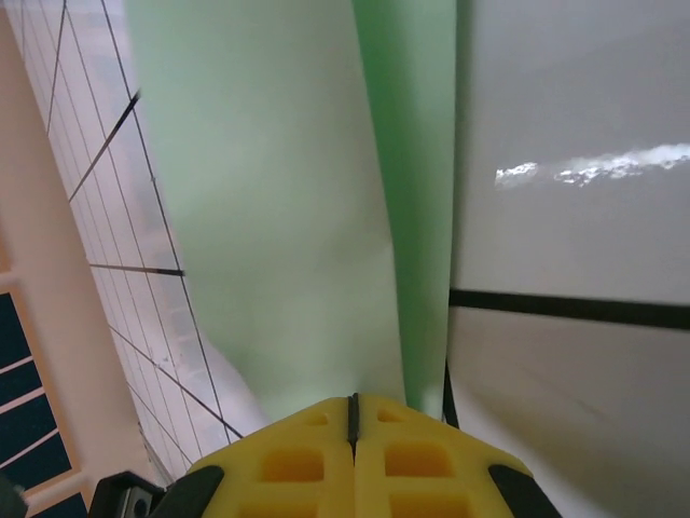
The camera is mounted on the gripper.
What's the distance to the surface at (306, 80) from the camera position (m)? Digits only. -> 0.104
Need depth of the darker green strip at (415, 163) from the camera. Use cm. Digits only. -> 8.8
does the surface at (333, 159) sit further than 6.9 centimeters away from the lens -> yes
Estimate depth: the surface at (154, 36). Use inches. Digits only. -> 7.0
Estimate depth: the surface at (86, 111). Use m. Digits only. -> 0.351
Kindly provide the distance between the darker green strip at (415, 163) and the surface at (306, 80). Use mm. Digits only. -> 38
